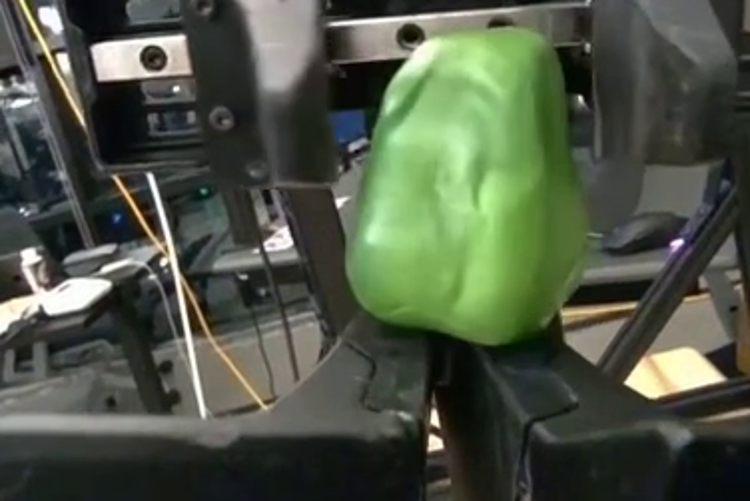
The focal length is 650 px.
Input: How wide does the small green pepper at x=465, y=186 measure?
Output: 1.2 inches
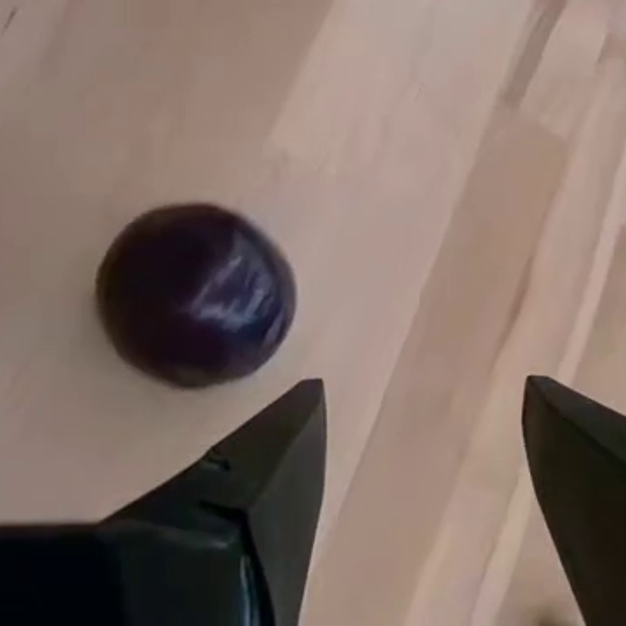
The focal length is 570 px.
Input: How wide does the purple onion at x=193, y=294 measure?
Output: 2.7 inches
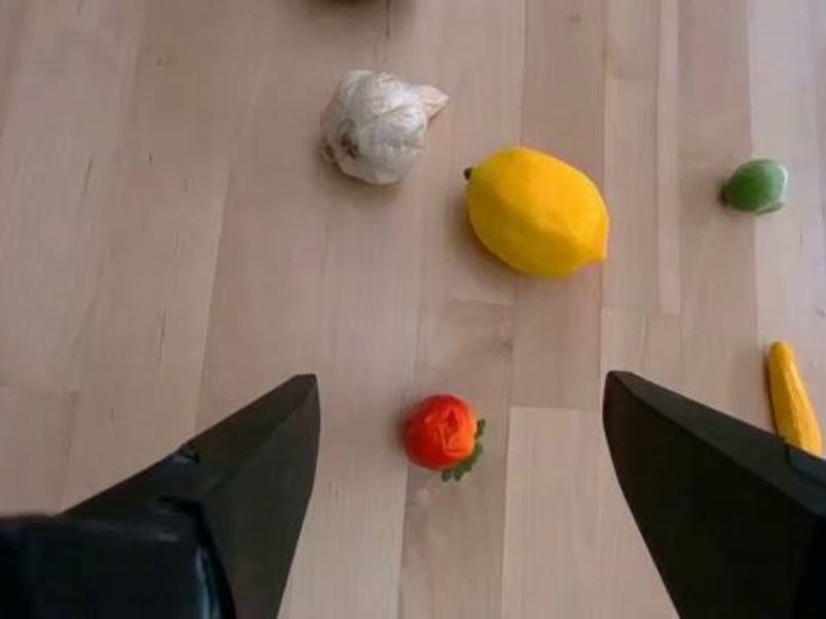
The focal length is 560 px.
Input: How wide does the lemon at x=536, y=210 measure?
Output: 2.4 inches
